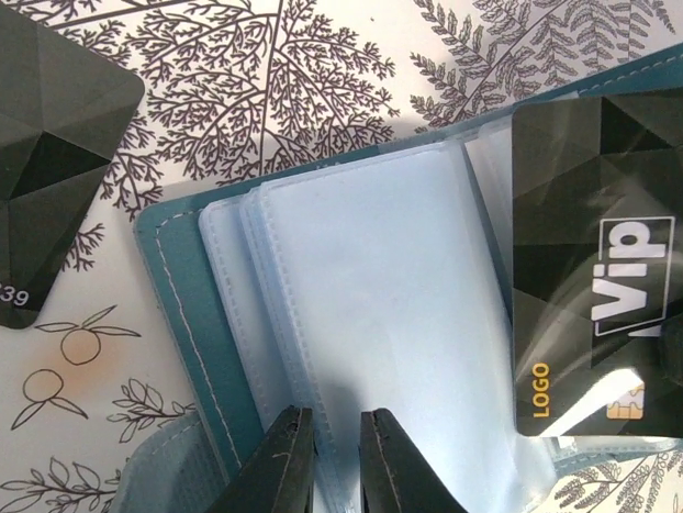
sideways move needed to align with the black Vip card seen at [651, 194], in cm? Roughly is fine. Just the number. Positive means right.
+7

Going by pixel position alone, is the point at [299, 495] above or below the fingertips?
below

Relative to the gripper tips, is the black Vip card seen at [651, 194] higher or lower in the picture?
higher

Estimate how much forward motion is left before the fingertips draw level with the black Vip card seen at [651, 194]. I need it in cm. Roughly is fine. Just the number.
3

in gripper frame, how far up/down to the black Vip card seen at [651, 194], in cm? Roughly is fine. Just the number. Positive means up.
+4

